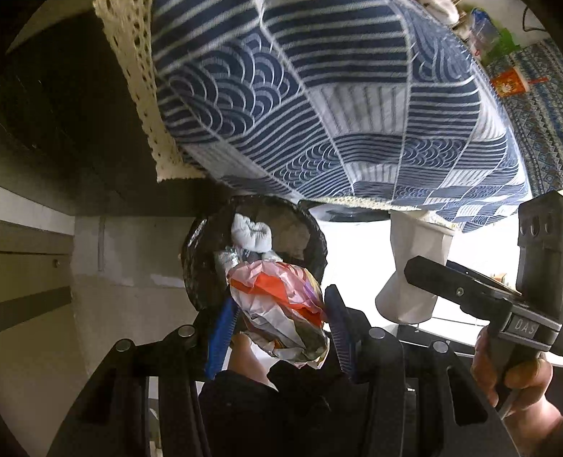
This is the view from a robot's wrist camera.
(1) How far away from the viewer does the black-lined trash bin at pixel <311, 243> sit, in centimetres? Roughly is fine.
Solution: Depth: 42 cm.
(2) Work out how far the cup at pixel <419, 239> is from the camera's viewpoint. Report lengths in centimetres. Roughly is fine.
Solution: The depth is 12 cm.
(3) What's the depth of point <281, 184> in this frame, in centimetres? Roughly is fine.
Solution: Maybe 26 cm.
(4) How far are the cup at pixel <419, 239> and point <179, 87> from each other, in centimetres? Roughly is fine.
Solution: They're about 17 cm apart.
(5) i need the depth for point <347, 181>
Report lengths in centimetres. Roughly is fine.
Solution: The depth is 32 cm.
